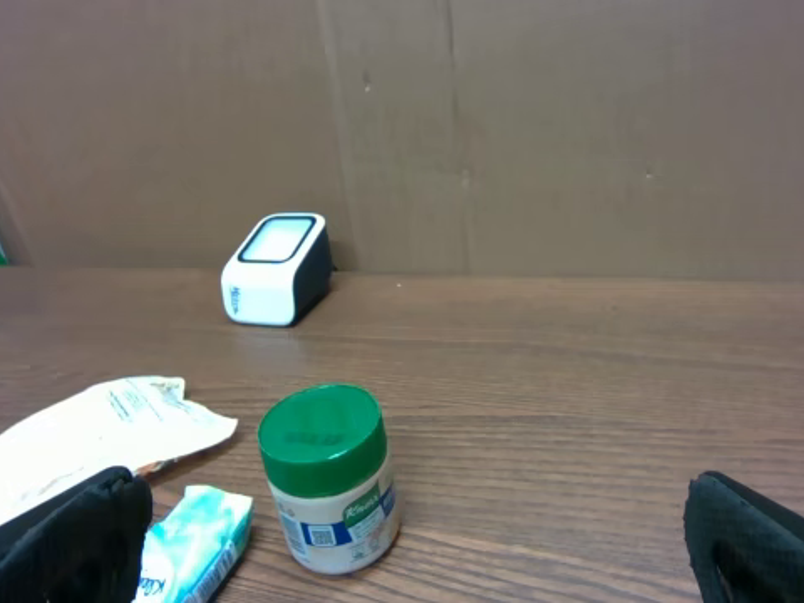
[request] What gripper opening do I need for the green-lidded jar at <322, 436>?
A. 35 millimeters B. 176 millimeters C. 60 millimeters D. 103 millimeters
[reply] C.
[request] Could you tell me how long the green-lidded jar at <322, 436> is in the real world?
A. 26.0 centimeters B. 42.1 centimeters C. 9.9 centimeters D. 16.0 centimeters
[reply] C.
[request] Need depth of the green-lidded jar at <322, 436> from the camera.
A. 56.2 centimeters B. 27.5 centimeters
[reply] B.
